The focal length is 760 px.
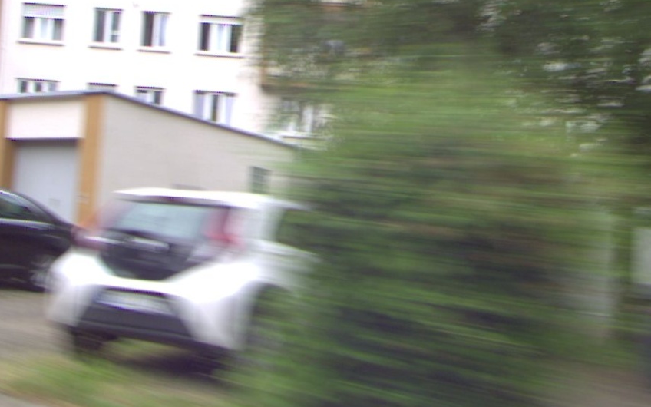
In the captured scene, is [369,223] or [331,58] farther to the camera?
[331,58]

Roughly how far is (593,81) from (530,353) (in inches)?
282

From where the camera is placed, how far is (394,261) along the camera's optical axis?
10.7 feet

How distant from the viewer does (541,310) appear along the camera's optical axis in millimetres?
3347

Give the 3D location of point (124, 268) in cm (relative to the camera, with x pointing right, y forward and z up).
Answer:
(-153, 570, -48)

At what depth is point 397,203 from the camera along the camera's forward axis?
3.40 m

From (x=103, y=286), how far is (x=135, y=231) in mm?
477

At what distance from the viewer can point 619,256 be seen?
354 centimetres

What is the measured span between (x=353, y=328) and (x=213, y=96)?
24716 mm

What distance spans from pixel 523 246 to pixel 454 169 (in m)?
0.44

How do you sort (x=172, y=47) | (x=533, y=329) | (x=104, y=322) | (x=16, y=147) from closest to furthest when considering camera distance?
(x=533, y=329) → (x=104, y=322) → (x=16, y=147) → (x=172, y=47)

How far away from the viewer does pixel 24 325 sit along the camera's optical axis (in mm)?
8079

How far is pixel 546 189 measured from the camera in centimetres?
338

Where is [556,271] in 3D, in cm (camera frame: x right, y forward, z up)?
(103, 340, -29)

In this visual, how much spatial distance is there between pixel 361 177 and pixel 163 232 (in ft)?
8.94

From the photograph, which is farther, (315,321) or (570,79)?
(570,79)

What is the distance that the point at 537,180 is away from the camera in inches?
132

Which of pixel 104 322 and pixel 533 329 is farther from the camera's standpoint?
pixel 104 322

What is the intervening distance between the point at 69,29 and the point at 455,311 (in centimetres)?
2693

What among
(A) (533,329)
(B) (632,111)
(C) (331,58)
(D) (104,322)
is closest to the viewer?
(A) (533,329)

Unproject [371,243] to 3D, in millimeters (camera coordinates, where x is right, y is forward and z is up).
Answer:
(208, 3409, -172)

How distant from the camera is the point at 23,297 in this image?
34.8 ft

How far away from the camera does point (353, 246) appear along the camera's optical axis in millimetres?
3457
